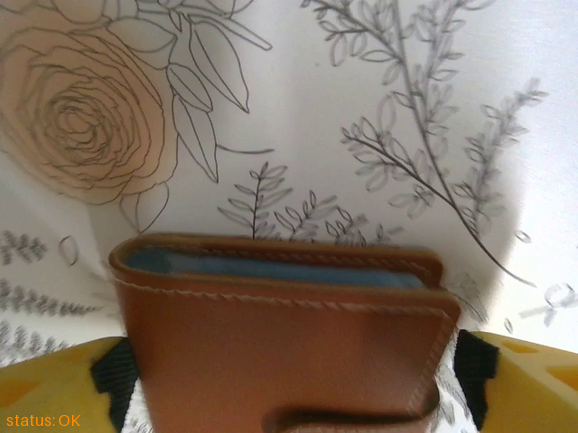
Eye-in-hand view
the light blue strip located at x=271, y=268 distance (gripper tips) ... 2.6 cm
